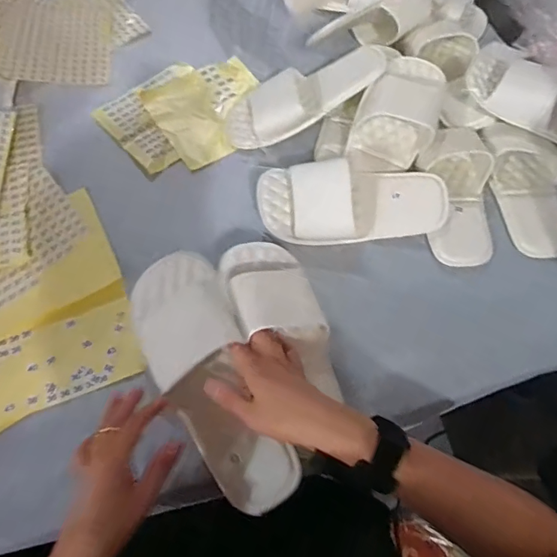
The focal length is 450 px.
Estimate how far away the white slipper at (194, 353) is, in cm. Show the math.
Edge pixels: (157, 261), (266, 512)
Real size across the view ≈ 27.6 cm
Apparent size = √((266 - 157)² + (512 - 261)²) = 274 px
Depth = focal length × real size / apparent size = 450 × 27.6 / 274 = 45.3 cm
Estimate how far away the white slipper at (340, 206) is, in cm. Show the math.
Edge pixels: (258, 211), (447, 190)
Real size across the view ≈ 23.4 cm
Apparent size = √((447 - 258)² + (211 - 190)²) = 190 px
Depth = focal length × real size / apparent size = 450 × 23.4 / 190 = 55.4 cm
